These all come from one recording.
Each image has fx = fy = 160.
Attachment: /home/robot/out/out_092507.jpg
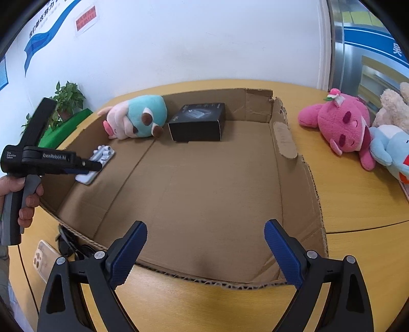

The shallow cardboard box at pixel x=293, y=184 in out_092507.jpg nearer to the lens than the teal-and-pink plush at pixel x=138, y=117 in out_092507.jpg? yes
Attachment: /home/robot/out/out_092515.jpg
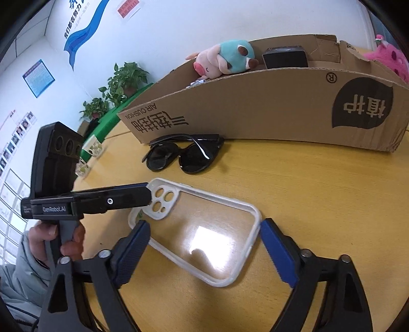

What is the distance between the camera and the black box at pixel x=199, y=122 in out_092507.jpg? roughly 27.4 centimetres
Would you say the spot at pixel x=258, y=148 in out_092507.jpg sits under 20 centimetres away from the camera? no
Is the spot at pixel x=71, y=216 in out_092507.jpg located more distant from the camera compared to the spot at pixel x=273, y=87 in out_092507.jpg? no
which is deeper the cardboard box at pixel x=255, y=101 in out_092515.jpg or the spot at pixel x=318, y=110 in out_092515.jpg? the cardboard box at pixel x=255, y=101 in out_092515.jpg
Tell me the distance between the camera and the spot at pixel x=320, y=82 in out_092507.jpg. roughly 56.5 centimetres
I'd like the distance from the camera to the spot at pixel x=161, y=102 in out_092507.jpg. roughly 31.5 centimetres
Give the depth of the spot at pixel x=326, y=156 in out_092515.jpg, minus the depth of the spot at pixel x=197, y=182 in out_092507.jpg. -11.5 centimetres
